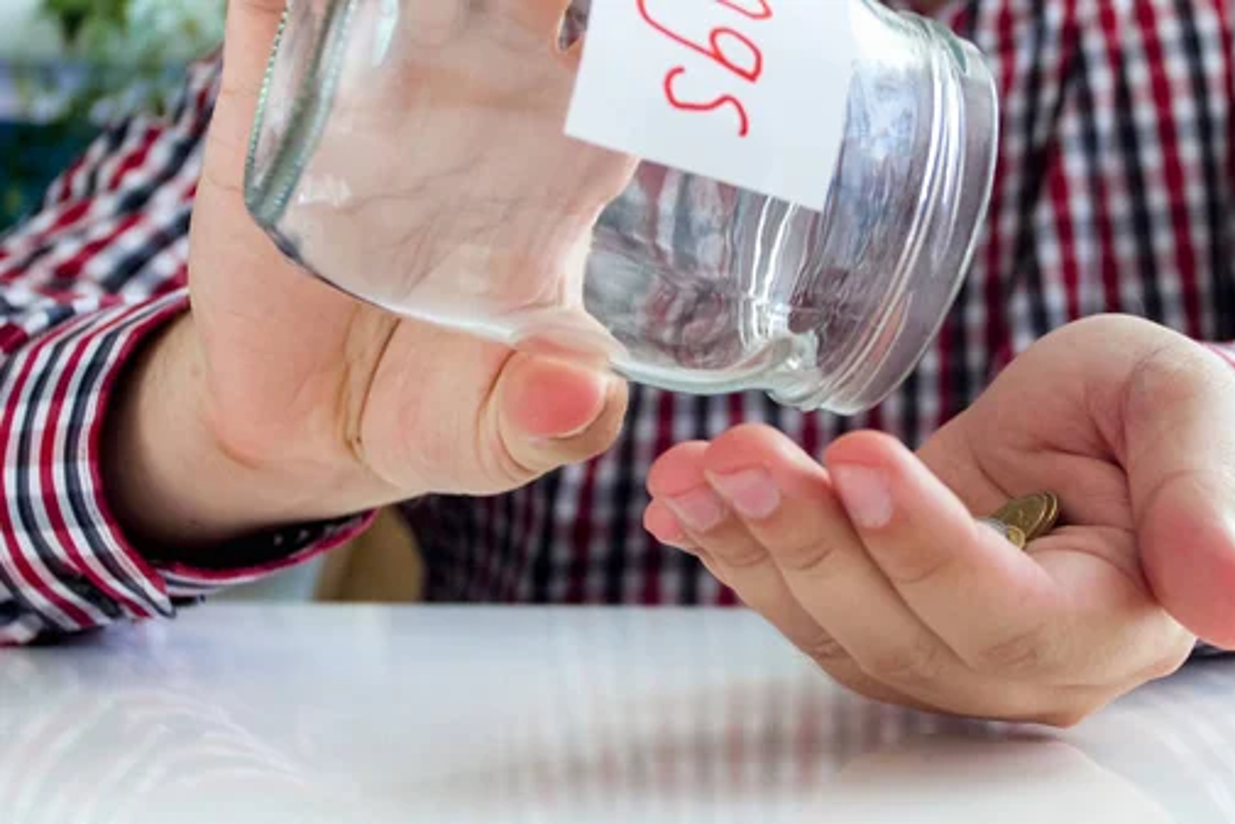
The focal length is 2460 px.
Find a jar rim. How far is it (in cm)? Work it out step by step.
Pixel: (918, 265)
Edges: (859, 412), (981, 55)
Span in the image = √((981 − 859)² + (412 − 55)²) = 377 px
Actual span ≈ 8.0 cm
Distance = focal length × actual span / span in the image = 2460 × 8.0 / 377 = 52.2 cm
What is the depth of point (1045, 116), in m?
0.805
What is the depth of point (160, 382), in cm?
60.6
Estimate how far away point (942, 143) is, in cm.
51.7
